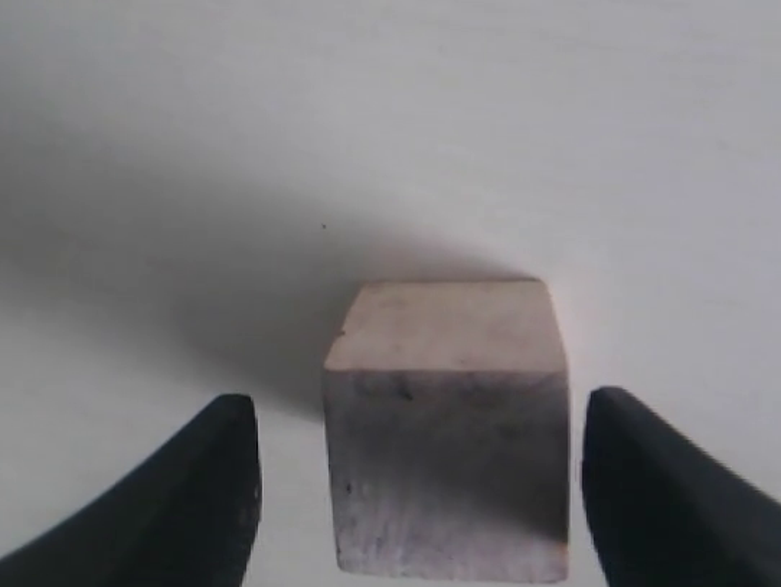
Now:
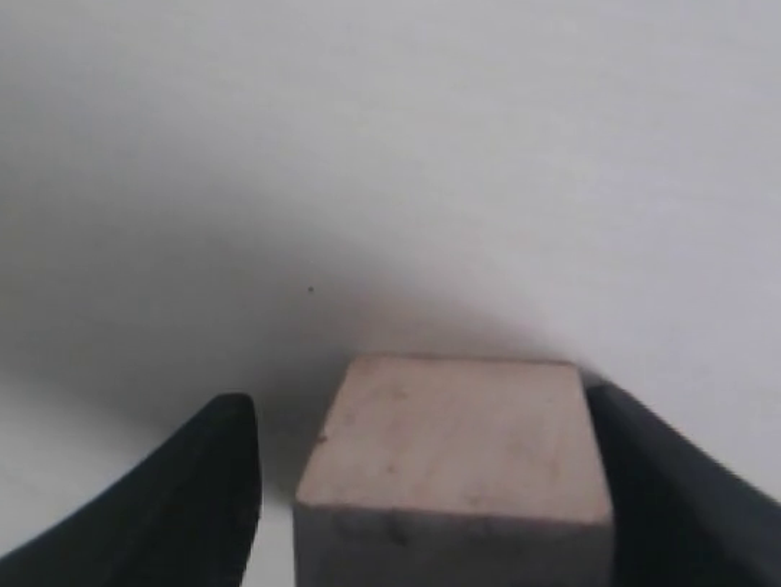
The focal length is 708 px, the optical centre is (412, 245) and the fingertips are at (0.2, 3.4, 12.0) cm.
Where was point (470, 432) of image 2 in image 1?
[459, 325]
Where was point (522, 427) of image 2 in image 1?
[500, 319]
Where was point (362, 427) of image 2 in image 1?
[373, 325]
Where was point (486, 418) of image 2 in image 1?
[471, 316]
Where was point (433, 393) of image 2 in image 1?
[429, 301]
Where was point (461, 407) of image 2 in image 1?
[452, 310]
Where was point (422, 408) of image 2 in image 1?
[421, 311]
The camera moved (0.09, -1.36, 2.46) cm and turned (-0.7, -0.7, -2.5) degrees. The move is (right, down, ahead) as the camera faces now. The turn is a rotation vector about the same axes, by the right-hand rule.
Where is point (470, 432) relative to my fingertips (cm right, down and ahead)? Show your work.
Match in image 1: (459, 325)
Lens distortion: small
Corrected for the turn = (459, 325) rotated by (0.7, 0.7, 2.5) degrees = (464, 318)
Disparity in y = 318 - 432 = -114 px
Pixels from centre = 318 - 245 = 73 px
Depth = (focal length × move down - pixels from centre × move ahead) / disparity = (708 × (-1.36) - 73 × 2.46) / (-114) = (-962.88 - 179.58) / (-114) = -1142.46 / (-114) = 10.0 cm
Right of the camera = (x - centre x) × depth / focal length = (470 - 412) × 10.0 / 708 = 0.8 cm
Down from the camera = (y - centre y) × depth / focal length = (432 - 245) × 10.0 / 708 = 2.6 cm
From the fingertips = (right, down, depth) - fingertips = (0.8, 2.6, 10.0) - (0.2, 3.4, 12.0) = (0.6, -0.8, -2.0) cm
Between the fingers? maybe
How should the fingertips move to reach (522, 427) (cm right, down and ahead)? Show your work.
Match in image 1: (500, 319)
Lens distortion: small
Corrected for the turn = (500, 319) rotated by (0.7, 0.7, 2.5) degrees = (506, 314)
Disparity in y = 314 - 427 = -113 px
Pixels from centre = 314 - 245 = 69 px
Depth = (focal length × move down - pixels from centre × move ahead) / disparity = (708 × (-1.36) - 69 × 2.46) / (-113) = (-962.88 - 169.74) / (-113) = -1132.62 / (-113) = 10.0 cm
Right of the camera = (x - centre x) × depth / focal length = (522 - 412) × 10.0 / 708 = 1.6 cm
Down from the camera = (y - centre y) × depth / focal length = (427 - 245) × 10.0 / 708 = 2.6 cm
From the fingertips = (right, down, depth) - fingertips = (1.6, 2.6, 10.0) - (0.2, 3.4, 12.0) = (1.4, -0.8, -2.0) cm
Between the fingers? maybe
